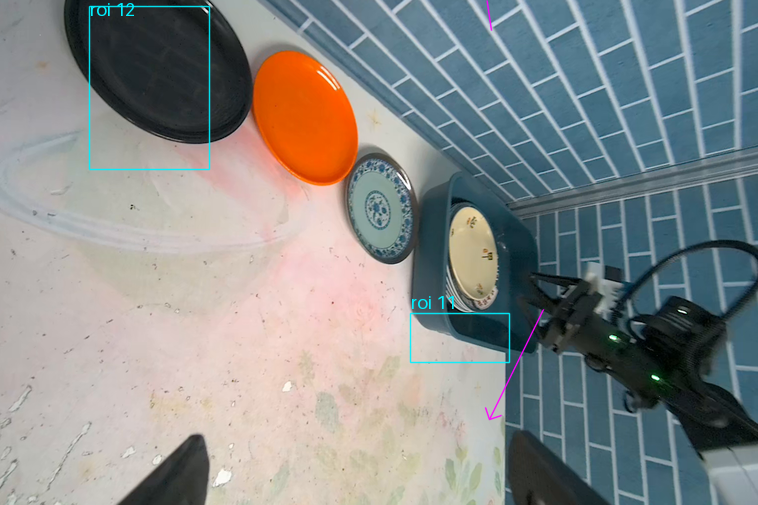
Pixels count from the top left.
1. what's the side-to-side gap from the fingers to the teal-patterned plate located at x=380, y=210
1.6 inches right
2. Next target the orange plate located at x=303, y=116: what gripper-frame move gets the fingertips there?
2.4 inches left, then 1.8 inches up, then 14.9 inches forward
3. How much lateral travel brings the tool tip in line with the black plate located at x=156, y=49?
7.0 inches left
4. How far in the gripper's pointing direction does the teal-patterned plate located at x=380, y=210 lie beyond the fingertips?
15.9 inches
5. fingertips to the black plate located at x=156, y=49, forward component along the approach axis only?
11.4 inches
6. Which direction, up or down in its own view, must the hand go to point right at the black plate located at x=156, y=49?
up
